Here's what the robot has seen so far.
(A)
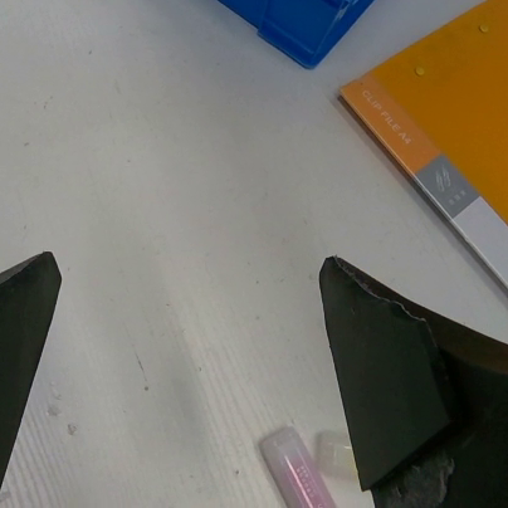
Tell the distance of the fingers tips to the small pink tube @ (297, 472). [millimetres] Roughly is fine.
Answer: 207
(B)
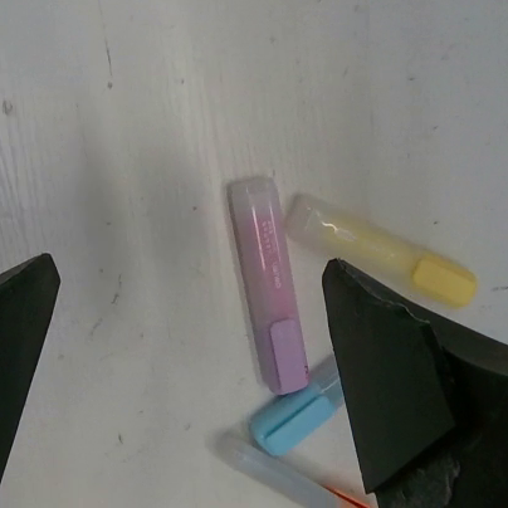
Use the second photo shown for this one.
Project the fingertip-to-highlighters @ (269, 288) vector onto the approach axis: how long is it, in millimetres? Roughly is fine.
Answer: 49
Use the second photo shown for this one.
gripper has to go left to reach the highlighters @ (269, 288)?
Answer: no
